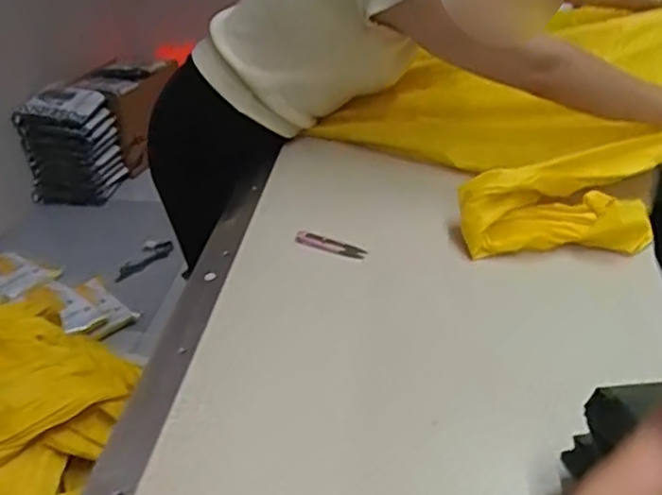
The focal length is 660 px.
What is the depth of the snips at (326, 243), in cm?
88.0
